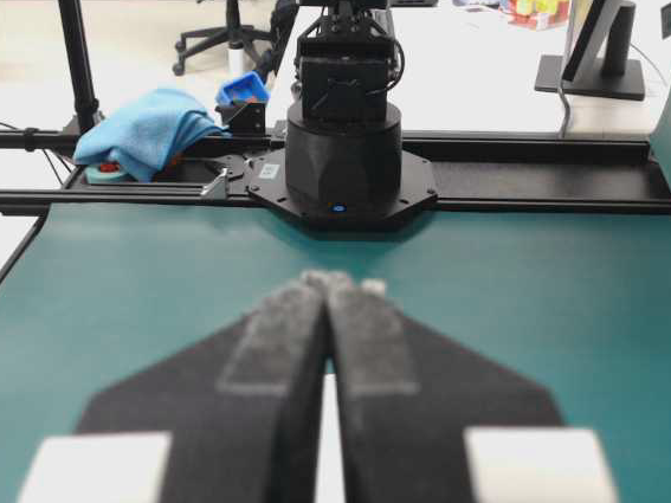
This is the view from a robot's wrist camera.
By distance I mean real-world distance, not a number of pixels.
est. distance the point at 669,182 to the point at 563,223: 12.3 centimetres
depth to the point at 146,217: 81.4 centimetres
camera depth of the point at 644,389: 58.8 centimetres
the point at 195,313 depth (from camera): 66.5 centimetres
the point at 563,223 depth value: 82.4 centimetres
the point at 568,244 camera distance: 78.4 centimetres
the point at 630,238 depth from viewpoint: 79.9 centimetres
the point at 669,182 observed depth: 82.8 centimetres
